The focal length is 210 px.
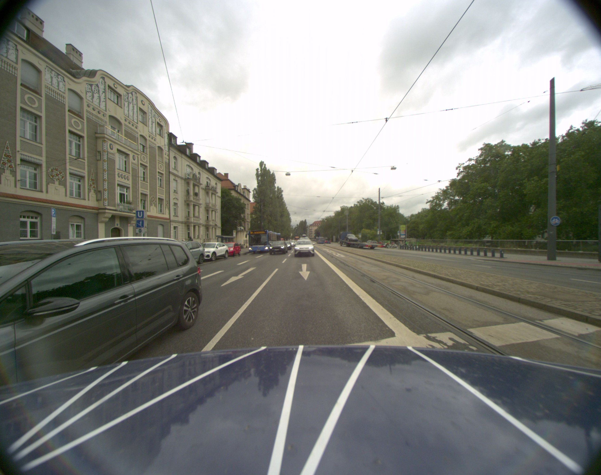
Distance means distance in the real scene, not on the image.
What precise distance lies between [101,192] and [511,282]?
30723 mm

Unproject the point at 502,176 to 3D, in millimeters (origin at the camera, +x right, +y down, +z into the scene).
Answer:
(39543, -12376, 41499)

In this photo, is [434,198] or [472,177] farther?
[434,198]

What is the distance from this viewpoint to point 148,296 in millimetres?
2827

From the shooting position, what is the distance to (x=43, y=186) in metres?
16.6

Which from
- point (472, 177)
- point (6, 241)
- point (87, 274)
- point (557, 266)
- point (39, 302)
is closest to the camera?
point (39, 302)

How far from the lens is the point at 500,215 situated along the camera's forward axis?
43.8m

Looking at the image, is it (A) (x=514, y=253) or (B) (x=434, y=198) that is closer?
(A) (x=514, y=253)

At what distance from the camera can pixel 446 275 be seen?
7883 mm

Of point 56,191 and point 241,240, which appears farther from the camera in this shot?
point 241,240

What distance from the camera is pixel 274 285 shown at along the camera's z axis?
25.5ft

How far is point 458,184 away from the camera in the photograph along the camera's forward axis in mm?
52269

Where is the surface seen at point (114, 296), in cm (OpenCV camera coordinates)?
(-214, 64, 241)

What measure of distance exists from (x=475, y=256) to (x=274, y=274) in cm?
1778

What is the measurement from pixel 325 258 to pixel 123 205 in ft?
73.8

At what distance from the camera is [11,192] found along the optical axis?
14.7 m

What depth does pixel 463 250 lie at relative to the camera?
81.4 ft

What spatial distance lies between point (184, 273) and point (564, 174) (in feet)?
180

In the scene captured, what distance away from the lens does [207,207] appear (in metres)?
44.0

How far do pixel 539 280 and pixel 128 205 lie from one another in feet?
105

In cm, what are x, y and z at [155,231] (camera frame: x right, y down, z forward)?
(-2021, -122, 2905)

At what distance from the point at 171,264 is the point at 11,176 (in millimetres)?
21703

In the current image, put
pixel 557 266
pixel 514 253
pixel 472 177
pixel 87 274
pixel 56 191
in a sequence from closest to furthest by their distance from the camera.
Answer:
1. pixel 87 274
2. pixel 557 266
3. pixel 56 191
4. pixel 514 253
5. pixel 472 177
